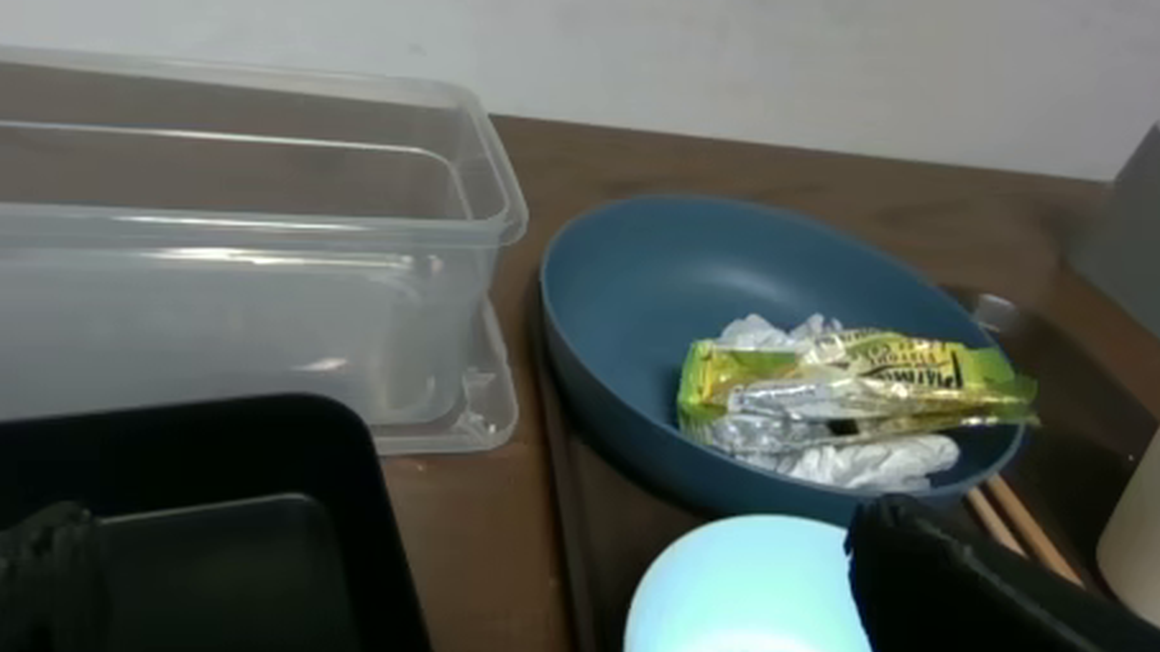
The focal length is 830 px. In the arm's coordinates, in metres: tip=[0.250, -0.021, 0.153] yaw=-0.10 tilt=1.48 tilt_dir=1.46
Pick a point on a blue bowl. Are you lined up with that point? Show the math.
Blue bowl: at (645, 313)
Spot straight below the gripper: below the picture
Error right in the picture ≈ 0.109 m
Error up in the picture ≈ 0.271 m
Picture right, in the arm's axes = (cos(yaw), sin(yaw)) = (cos(-0.10), sin(-0.10)) = (0.995, -0.100)
Picture up, in the arm's axes = (-sin(yaw), cos(yaw)) = (0.100, 0.995)
Move = error right × picture right + error up × picture up = 0.109 × (0.995, -0.100) + 0.271 × (0.100, 0.995) = (0.136, 0.259) m
Goal = tip + move = (0.250, -0.021) + (0.136, 0.259) = (0.386, 0.238) m
Distance to move = √(0.136² + 0.259²) = 0.293 m
Lined up (within 0.02 m)? 0.293 ≥ 0.02, so no
